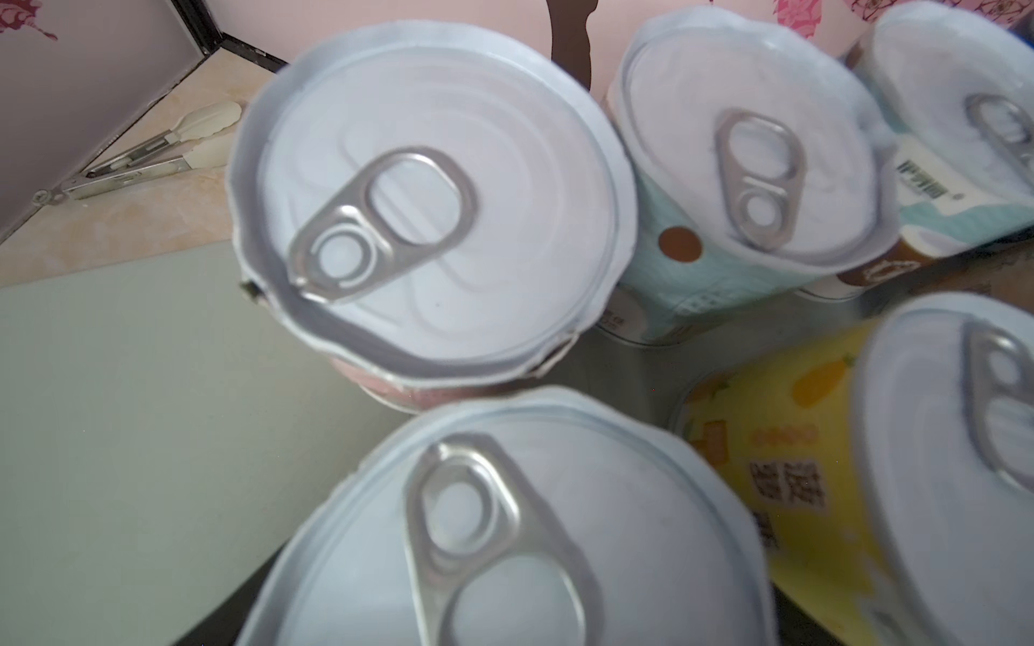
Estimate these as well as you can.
Measured across, the can at (432,184) comes to 74 mm.
In this image, the depth of the can at (432,184) is roughly 68 mm.
